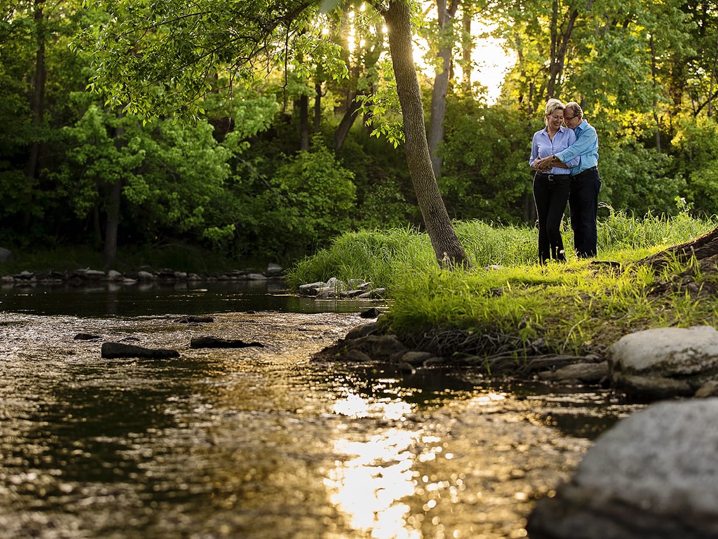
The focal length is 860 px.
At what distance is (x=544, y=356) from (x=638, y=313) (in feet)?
3.25

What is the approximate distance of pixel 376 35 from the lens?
14.4 meters

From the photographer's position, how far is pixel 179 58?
12425 mm

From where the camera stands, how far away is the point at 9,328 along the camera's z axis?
1001 cm

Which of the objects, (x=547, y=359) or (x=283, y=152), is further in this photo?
(x=283, y=152)

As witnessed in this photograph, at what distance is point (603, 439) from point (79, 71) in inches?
1004

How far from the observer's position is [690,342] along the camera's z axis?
5.53 m

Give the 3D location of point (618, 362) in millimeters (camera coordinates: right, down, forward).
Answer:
(1731, 622, 5715)

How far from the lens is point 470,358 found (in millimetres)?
6891

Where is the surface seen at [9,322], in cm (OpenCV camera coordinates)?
(-440, 67, 1092)

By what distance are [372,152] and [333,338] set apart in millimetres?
27166

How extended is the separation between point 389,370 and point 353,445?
2.49 metres

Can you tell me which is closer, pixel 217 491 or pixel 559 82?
pixel 217 491

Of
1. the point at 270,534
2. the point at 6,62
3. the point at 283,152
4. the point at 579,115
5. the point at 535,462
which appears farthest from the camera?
the point at 283,152

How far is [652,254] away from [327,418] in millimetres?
5509

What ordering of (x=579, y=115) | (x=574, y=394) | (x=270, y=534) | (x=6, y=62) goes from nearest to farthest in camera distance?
(x=270, y=534) → (x=574, y=394) → (x=579, y=115) → (x=6, y=62)

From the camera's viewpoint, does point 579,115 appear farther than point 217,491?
Yes

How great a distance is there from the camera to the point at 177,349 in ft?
26.4

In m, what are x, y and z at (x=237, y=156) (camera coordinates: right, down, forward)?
(-4.51, -4.20, 32.04)

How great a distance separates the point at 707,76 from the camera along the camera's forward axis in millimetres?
36943

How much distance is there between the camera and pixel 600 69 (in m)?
26.0

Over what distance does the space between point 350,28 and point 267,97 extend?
13099 millimetres

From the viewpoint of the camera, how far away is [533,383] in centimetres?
604
